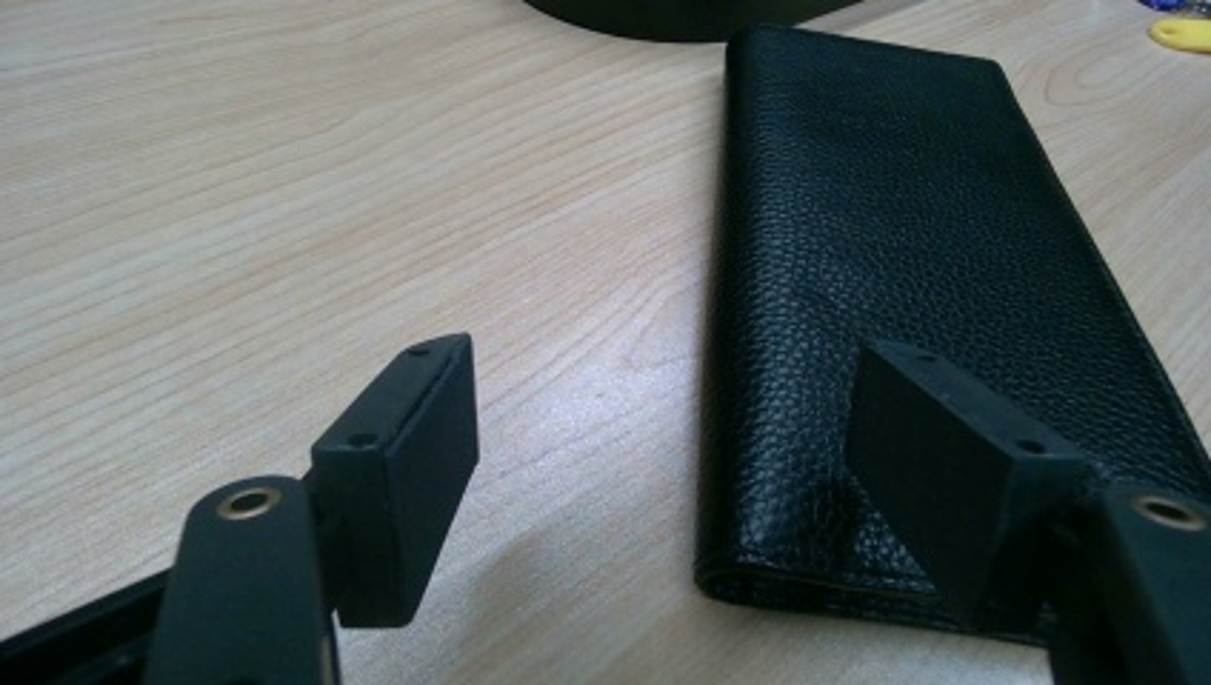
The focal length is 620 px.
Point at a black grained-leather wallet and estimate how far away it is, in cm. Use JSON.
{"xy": [906, 235], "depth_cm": 15.7}
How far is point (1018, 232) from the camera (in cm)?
16.1
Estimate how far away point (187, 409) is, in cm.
13.1
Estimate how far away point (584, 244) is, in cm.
17.0
